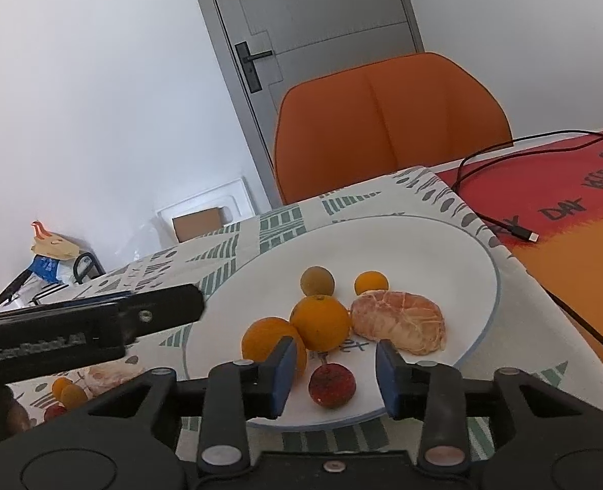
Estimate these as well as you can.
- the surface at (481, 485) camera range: 4 cm.
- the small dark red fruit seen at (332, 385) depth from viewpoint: 19 cm.
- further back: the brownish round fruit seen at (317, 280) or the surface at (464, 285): The brownish round fruit seen at (317, 280).
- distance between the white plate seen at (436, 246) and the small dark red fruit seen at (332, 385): 13 cm.
